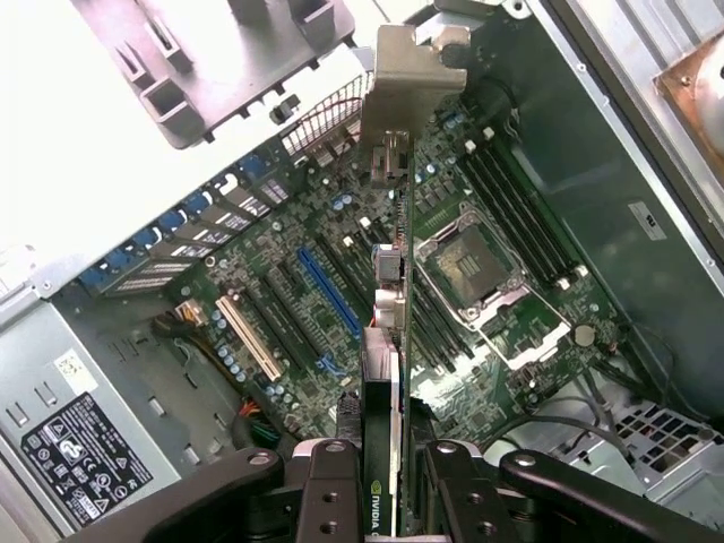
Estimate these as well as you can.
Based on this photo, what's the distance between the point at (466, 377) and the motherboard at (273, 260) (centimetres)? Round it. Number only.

20

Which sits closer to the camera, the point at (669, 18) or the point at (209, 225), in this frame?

point at (209, 225)

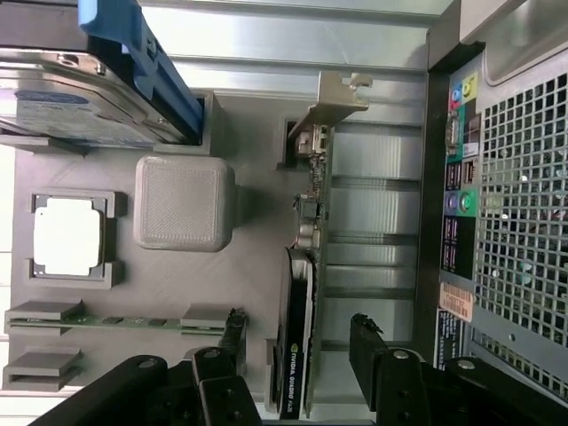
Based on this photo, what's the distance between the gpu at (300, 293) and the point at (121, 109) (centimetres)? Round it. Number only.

11

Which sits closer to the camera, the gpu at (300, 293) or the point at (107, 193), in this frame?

gpu at (300, 293)

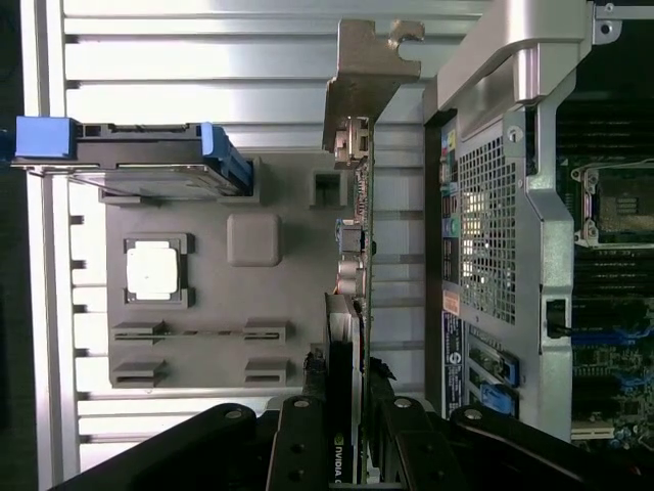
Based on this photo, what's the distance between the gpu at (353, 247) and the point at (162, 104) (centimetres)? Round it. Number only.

29

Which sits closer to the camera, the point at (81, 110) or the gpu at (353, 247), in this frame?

gpu at (353, 247)

